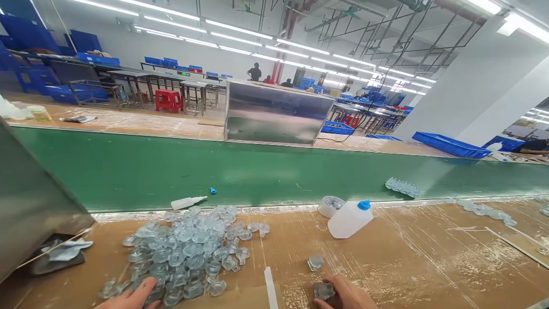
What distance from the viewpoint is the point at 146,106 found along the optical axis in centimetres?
366.5

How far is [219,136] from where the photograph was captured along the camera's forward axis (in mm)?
1080

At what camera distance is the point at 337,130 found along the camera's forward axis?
256.4cm

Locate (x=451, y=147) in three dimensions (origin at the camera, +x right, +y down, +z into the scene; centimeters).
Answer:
(203.5, -11.2, 193.1)

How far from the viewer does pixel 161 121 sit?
114.3cm

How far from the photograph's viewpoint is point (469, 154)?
187.9 centimetres

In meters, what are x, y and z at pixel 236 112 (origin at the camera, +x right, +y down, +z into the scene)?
(-0.204, -0.298, 0.945)

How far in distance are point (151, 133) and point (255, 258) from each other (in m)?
0.932

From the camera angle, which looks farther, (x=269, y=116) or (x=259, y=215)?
(x=269, y=116)

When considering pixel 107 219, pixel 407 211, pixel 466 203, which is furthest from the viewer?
pixel 466 203

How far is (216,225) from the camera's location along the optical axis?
406 millimetres

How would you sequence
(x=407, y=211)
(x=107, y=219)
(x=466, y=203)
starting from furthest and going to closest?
(x=466, y=203), (x=407, y=211), (x=107, y=219)

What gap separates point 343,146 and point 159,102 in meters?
3.781

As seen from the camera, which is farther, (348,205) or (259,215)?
(259,215)

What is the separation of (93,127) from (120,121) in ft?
0.602

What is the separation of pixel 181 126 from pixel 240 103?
484 millimetres

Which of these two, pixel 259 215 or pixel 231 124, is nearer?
pixel 259 215

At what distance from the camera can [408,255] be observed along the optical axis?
461 mm

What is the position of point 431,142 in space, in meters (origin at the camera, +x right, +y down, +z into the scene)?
(1.918, -0.196, 2.053)

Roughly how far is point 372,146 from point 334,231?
1.291m

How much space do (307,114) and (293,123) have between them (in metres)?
0.107

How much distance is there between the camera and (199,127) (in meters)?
1.158

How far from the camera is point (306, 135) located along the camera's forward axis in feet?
3.623
